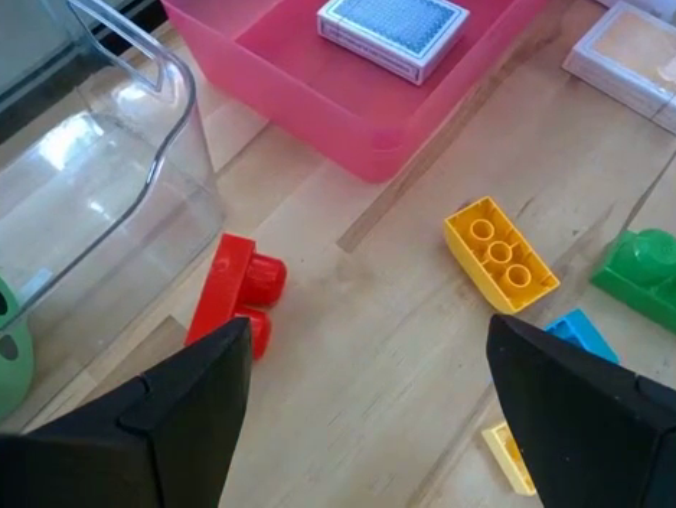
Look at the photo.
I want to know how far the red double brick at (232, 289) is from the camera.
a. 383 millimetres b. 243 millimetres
b. 243 millimetres
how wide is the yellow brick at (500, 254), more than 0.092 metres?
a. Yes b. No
b. No
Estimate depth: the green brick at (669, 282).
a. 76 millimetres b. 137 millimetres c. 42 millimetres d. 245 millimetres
d. 245 millimetres
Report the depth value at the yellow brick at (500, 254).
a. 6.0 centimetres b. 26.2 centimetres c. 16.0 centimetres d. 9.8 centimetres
b. 26.2 centimetres
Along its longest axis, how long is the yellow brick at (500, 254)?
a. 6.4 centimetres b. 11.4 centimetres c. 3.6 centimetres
a. 6.4 centimetres
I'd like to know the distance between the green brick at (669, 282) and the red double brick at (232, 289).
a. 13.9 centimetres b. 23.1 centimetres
b. 23.1 centimetres
